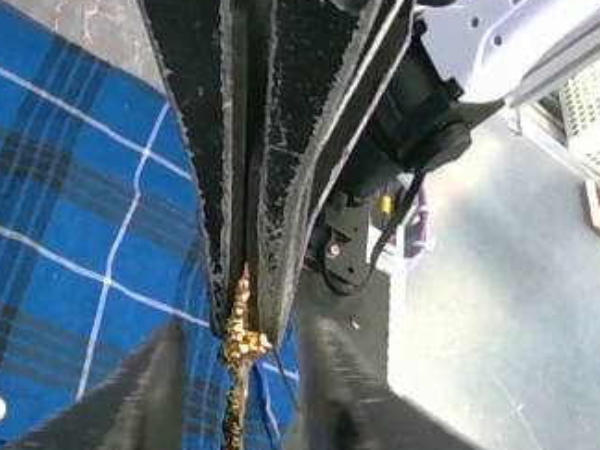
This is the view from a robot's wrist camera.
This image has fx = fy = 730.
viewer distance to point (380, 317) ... 21 inches
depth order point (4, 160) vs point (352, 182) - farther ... point (352, 182)
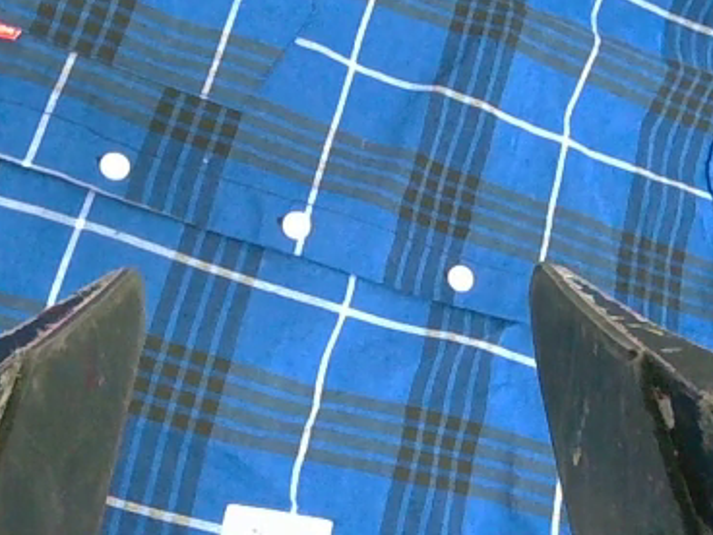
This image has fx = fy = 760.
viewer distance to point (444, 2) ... 15 inches
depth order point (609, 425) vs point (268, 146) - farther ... point (268, 146)
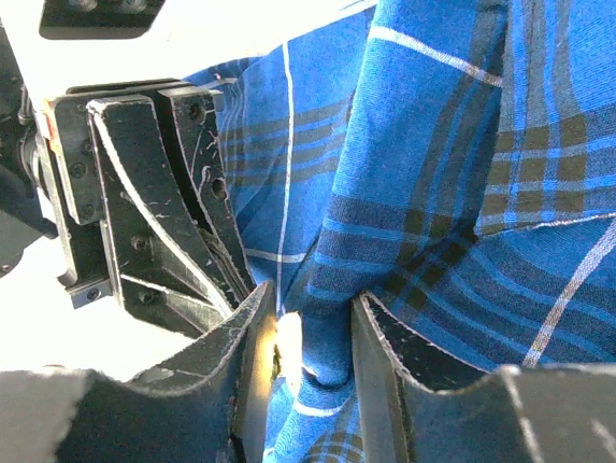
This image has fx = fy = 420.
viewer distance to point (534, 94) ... 4 inches
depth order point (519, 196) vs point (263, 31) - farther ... point (263, 31)
